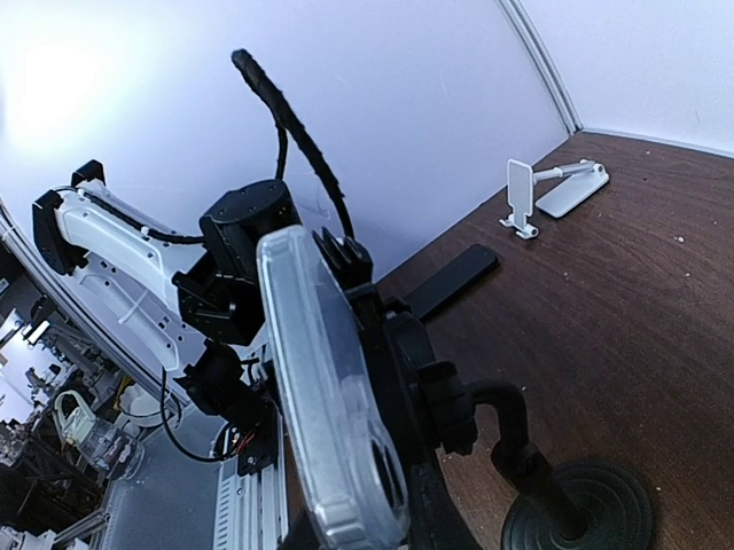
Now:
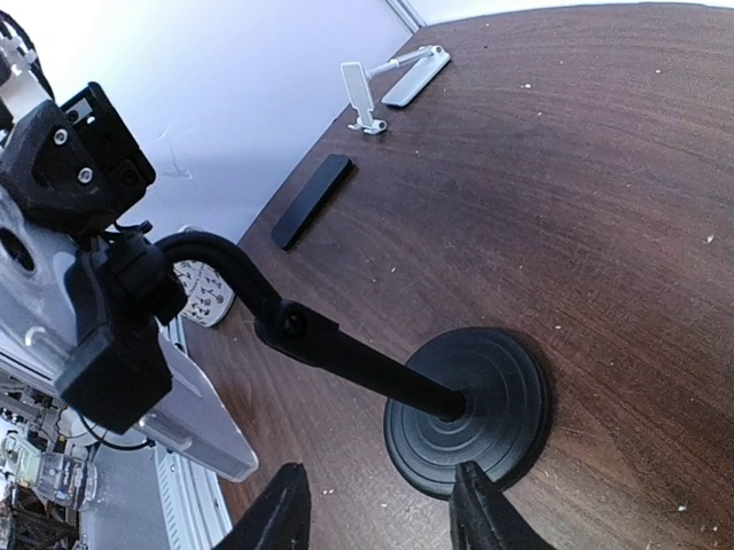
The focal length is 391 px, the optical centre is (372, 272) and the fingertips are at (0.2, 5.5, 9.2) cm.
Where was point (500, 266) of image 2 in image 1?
[623, 418]
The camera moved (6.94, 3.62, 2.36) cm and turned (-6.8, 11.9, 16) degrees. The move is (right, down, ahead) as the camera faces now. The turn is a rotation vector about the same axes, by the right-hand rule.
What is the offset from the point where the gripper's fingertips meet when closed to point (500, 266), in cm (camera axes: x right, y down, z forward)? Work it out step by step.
Match in image 1: (623, 418)
Lens distortion: too large to triangulate
Estimated depth ~ 27.0 cm
Right of the camera ~ 9.2 cm
Down from the camera ~ -0.5 cm
From the fingertips = (right, down, depth) - fingertips = (9.2, -0.5, 27.0) - (0.2, 5.5, 9.2) = (9.0, -6.0, 17.8) cm
Between the fingers? no
